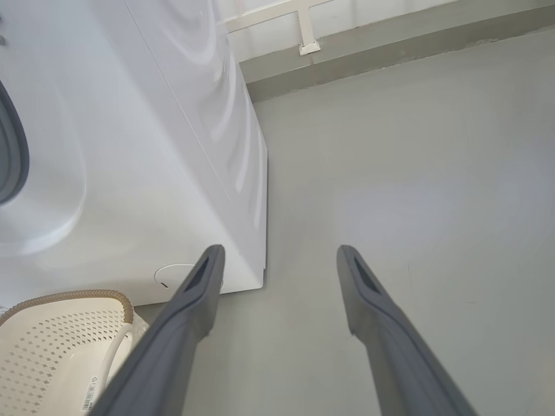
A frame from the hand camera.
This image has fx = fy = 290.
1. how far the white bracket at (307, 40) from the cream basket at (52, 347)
102 cm.
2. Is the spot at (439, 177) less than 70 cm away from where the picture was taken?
Yes.
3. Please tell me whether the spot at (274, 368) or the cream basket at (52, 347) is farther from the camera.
The cream basket at (52, 347).
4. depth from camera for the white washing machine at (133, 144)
26 cm.
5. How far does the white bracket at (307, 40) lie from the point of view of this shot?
89 cm.
